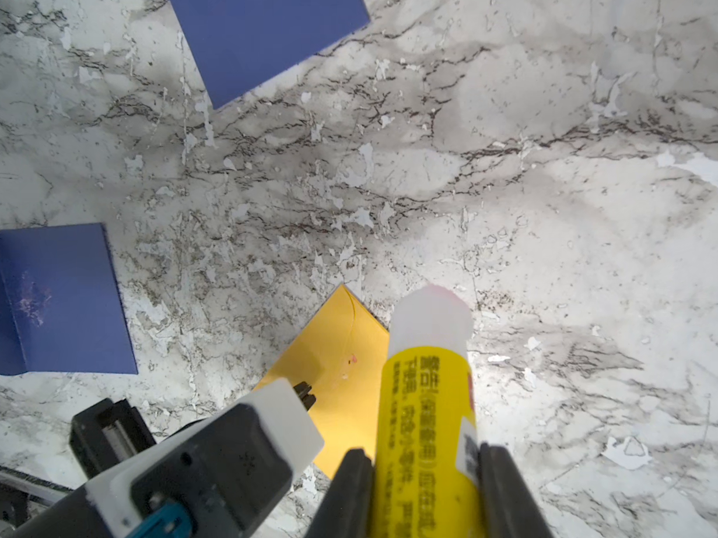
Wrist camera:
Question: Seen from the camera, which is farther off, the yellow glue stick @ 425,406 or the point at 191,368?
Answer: The point at 191,368 is more distant.

